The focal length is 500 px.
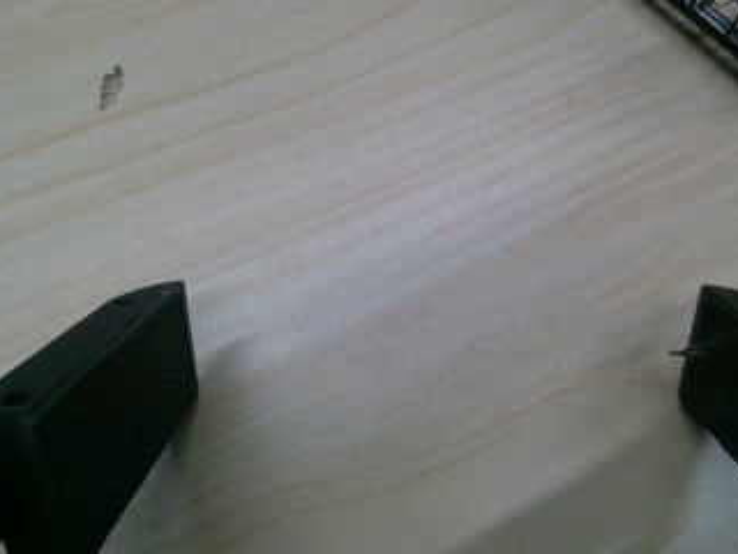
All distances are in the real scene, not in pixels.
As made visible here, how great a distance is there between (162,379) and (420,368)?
1.84 inches

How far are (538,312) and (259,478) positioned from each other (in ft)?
0.206

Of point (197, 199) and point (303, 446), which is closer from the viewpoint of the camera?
point (303, 446)

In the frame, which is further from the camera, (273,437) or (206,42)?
(206,42)

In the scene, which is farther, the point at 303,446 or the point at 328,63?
the point at 328,63

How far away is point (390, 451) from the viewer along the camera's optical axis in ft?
0.299

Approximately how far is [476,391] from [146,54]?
12.9 centimetres

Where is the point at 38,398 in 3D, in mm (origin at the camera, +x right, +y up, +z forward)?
(-36, -13, 55)

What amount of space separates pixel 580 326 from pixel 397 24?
10.1 cm

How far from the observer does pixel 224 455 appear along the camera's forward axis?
0.093m

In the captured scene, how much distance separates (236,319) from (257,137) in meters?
0.050

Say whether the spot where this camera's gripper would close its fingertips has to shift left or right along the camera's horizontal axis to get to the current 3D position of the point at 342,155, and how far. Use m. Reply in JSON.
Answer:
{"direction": "left", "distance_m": 0.022}

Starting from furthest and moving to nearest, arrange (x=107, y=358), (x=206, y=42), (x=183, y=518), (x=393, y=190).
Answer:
(x=206, y=42), (x=393, y=190), (x=183, y=518), (x=107, y=358)

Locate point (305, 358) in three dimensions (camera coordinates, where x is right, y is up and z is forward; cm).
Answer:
(-1.2, -1.6, 10.0)

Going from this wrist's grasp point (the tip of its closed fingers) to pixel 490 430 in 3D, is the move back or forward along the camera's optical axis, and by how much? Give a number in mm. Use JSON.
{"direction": "back", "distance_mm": 20}

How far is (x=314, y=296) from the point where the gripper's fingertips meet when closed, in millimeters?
27

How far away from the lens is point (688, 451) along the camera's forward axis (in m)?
0.088

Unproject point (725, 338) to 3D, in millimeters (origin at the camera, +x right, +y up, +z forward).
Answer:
(52, -9, 70)

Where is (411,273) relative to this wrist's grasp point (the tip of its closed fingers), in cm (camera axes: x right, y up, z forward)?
(-0.6, 0.7, -0.5)

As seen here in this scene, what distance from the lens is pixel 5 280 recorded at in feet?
0.367

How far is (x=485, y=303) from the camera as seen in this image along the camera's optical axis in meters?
0.103

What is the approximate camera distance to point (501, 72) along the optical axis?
0.133 m

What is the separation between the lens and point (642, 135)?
0.396 feet

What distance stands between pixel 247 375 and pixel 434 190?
58mm

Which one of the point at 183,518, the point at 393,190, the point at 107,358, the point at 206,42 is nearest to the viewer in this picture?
the point at 107,358

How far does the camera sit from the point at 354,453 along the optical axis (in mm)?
91

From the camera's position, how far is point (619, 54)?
0.439 feet
